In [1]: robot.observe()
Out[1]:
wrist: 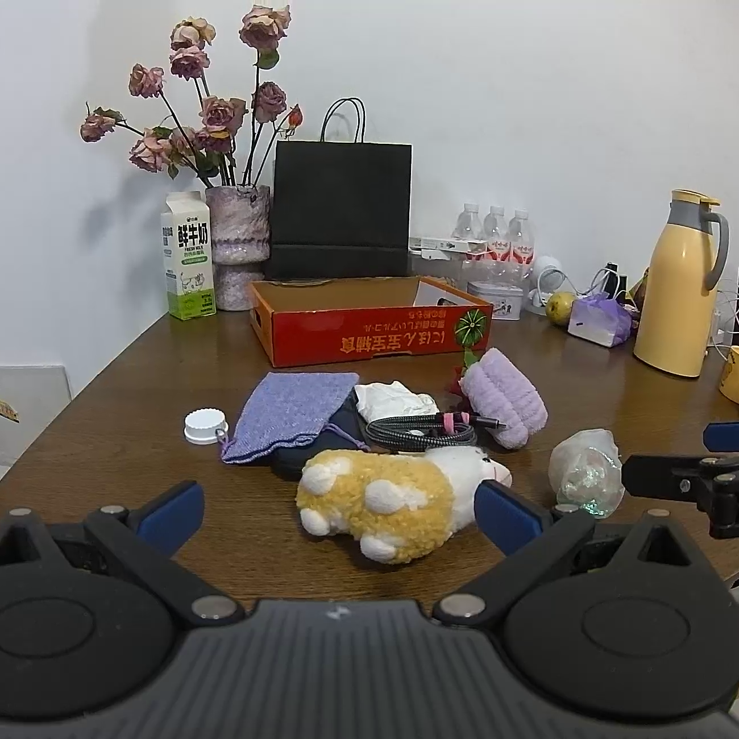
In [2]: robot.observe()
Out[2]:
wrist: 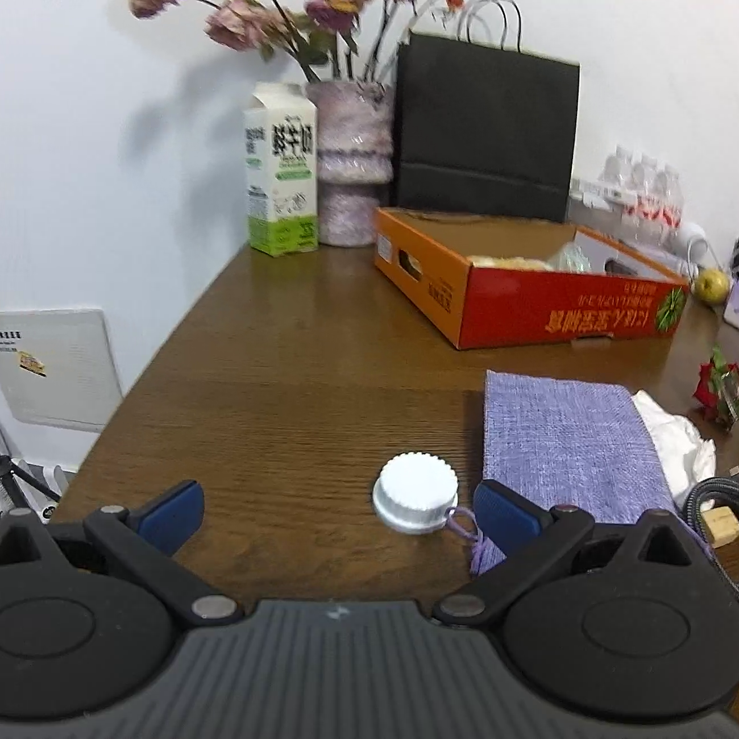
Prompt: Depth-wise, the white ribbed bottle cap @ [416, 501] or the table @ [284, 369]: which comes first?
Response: the white ribbed bottle cap

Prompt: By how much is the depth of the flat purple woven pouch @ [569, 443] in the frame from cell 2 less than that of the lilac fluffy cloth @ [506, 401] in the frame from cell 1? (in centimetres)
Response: 16.1 cm

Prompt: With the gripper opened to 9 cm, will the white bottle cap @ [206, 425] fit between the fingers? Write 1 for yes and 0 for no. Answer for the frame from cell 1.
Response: 1

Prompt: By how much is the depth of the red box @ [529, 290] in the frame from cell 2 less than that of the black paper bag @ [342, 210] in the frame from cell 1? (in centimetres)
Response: 42.7 cm

